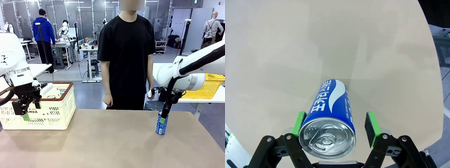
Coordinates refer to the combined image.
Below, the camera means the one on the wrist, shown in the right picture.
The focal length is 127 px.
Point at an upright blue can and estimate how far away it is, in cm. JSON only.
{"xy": [330, 126], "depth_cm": 10.4}
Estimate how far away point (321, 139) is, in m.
0.105
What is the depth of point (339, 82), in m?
0.210
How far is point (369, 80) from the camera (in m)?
0.225
